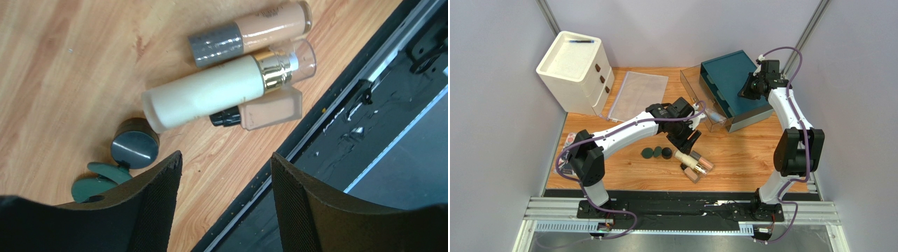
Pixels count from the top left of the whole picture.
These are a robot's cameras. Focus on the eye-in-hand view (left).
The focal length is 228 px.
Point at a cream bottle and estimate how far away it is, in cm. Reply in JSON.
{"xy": [205, 97], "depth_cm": 20.8}
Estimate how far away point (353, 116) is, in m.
0.308
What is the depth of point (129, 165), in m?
0.229
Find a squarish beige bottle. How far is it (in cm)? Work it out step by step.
Position in the image: (273, 107)
Edge pixels: (211, 121), (302, 100)
Size in pixels = sqrt((302 - 211)^2 + (121 - 100)^2) = 93 px
Actual size: about 9.9 cm
Distance from the camera = focal length * actual size / size in pixels = 228 * 9.9 / 93 = 24.3 cm
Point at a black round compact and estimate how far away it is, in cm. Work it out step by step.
Position in the image: (135, 149)
Edge pixels: (115, 135), (158, 151)
Size in pixels = sqrt((158 - 115)^2 + (151 - 135)^2) = 46 px
Actual size: about 4.3 cm
Distance from the camera = focal length * actual size / size in pixels = 228 * 4.3 / 46 = 21.3 cm
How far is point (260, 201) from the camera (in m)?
0.339
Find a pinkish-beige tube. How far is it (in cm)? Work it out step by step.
Position in the image: (252, 32)
Edge pixels: (192, 53), (310, 13)
Size in pixels = sqrt((310 - 192)^2 + (53 - 13)^2) = 125 px
Actual size: about 11.5 cm
Distance from the camera = focal length * actual size / size in pixels = 228 * 11.5 / 125 = 21.0 cm
